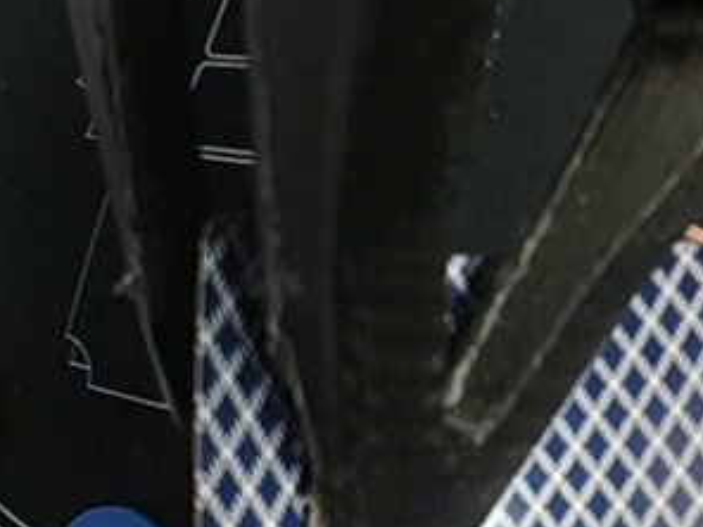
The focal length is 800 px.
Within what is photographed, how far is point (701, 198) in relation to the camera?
2.63 inches

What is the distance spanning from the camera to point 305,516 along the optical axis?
0.07m

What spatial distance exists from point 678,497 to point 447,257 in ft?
0.11

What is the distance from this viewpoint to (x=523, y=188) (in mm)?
232

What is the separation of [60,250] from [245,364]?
21.9cm

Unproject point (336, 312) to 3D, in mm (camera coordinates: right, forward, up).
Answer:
(-1, 55, -3)

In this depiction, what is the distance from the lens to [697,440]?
0.218 ft

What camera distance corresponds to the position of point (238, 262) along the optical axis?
7.7 centimetres

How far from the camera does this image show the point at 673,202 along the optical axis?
6.6 cm

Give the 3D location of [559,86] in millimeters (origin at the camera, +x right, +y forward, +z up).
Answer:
(64, 238, 55)

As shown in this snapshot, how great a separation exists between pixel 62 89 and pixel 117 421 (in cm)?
13.0

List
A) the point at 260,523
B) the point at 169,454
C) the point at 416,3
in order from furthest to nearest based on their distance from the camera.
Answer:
the point at 169,454 > the point at 260,523 > the point at 416,3

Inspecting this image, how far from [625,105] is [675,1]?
0.45 inches

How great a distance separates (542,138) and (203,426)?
18.8 centimetres

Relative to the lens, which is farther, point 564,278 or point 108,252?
point 108,252

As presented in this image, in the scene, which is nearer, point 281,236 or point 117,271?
point 281,236

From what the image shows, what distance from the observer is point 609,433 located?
0.07 m

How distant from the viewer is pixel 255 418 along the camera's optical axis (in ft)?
0.23

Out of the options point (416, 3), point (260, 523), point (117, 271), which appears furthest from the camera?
point (117, 271)

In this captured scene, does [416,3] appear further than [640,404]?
No

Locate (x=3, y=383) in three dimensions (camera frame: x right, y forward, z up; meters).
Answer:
(-0.122, 0.261, -0.042)

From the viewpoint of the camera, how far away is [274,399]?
70 mm
